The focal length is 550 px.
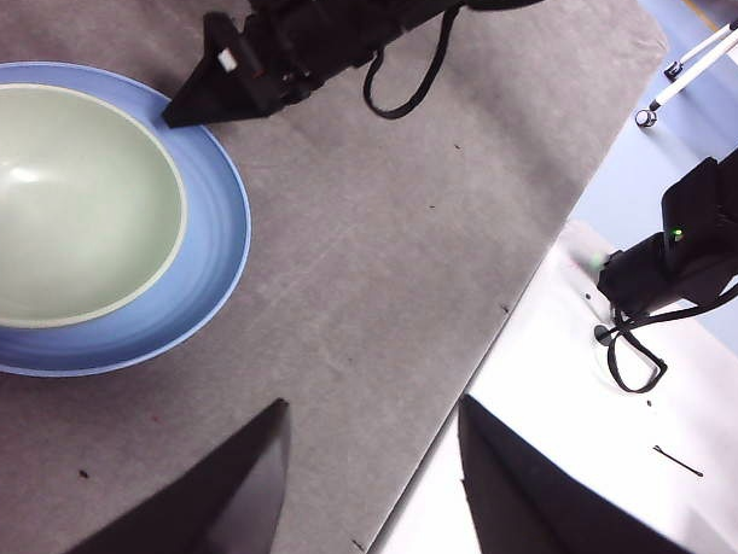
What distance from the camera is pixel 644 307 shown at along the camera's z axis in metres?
0.484

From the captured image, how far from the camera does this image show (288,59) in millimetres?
322

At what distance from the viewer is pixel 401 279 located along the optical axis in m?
0.427

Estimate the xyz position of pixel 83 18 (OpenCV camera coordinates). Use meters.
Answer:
(-0.203, -0.184, 0.396)

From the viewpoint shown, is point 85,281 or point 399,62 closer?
point 85,281

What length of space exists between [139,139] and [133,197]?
0.034m

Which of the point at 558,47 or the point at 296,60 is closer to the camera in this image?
the point at 296,60

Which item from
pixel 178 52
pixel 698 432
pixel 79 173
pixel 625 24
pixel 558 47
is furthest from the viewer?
pixel 625 24

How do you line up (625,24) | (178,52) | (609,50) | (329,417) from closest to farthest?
(329,417), (178,52), (609,50), (625,24)

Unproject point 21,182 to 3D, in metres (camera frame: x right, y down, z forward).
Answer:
(-0.193, -0.052, 0.308)

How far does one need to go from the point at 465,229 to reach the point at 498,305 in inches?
2.86

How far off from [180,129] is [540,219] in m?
0.334

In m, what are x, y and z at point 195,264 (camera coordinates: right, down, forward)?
(-0.105, -0.007, 0.333)

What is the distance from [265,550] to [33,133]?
28.8 cm

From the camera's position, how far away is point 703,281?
16.70 inches

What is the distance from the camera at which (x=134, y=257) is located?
1.036 ft

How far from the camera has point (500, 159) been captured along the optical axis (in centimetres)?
53.7

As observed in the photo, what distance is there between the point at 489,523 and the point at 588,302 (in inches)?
17.60

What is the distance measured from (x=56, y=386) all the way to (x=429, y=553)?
0.798 feet

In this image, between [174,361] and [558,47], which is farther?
[558,47]

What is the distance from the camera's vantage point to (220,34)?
31.4 cm

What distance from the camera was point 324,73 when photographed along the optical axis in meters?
0.330

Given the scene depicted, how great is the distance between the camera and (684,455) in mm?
480
